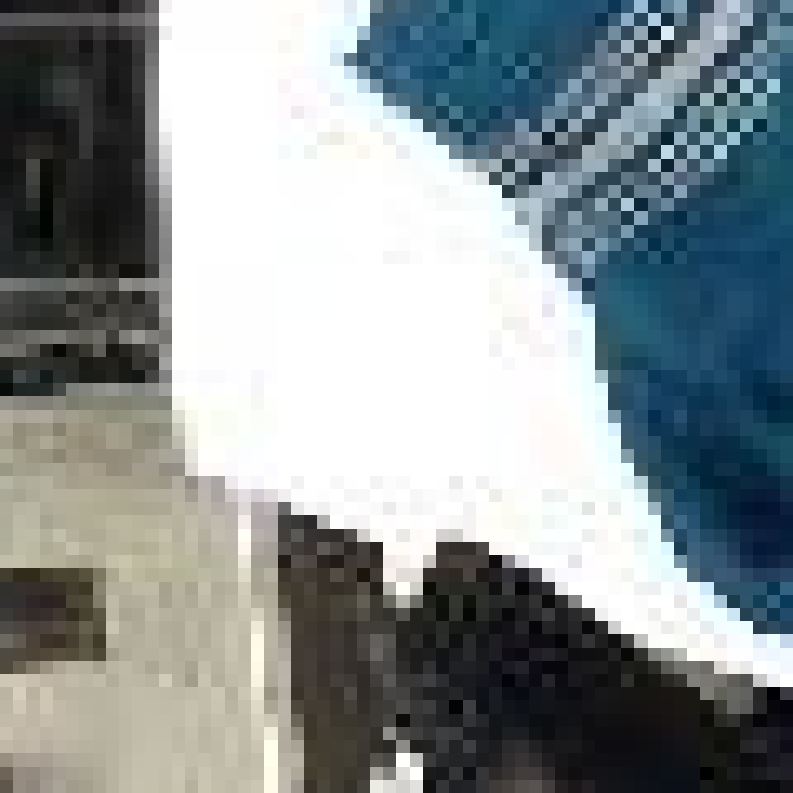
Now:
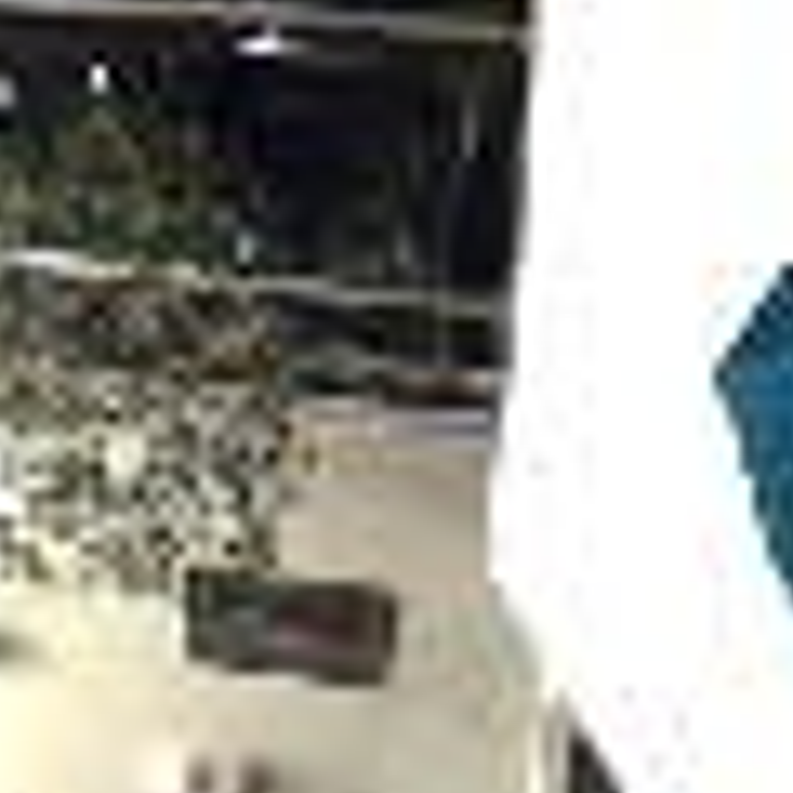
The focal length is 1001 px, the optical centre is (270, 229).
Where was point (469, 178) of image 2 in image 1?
[87, 172]
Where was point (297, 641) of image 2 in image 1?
[5, 632]
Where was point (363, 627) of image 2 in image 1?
[65, 604]
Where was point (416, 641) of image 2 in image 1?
[118, 609]
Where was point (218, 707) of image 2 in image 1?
out of view
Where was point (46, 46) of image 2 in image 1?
out of view
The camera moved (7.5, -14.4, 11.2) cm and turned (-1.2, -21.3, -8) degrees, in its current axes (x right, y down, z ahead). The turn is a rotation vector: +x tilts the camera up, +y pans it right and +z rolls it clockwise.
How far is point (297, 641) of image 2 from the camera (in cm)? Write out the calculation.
Match in image 1: (5, 632)
Lens distortion: too large to triangulate
Depth by eye ~ 318.8 cm
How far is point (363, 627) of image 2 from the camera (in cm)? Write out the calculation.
Match in image 1: (65, 604)
Lens distortion: too large to triangulate
Depth by eye ~ 318.0 cm
